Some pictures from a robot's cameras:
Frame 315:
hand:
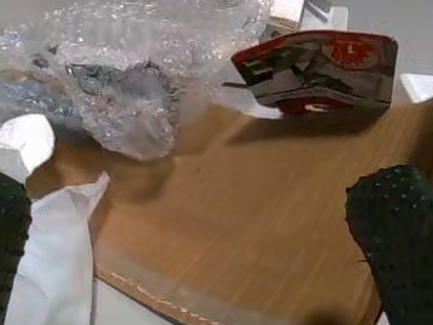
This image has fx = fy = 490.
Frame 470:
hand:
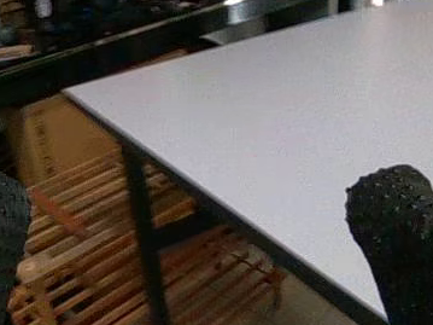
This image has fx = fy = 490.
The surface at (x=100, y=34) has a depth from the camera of 921 mm.
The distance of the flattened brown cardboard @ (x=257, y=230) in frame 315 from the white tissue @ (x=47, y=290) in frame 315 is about 83 mm.
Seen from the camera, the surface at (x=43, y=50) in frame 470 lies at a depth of 845 mm.
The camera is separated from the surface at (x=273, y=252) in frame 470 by 301 mm.
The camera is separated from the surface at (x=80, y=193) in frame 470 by 843 mm.
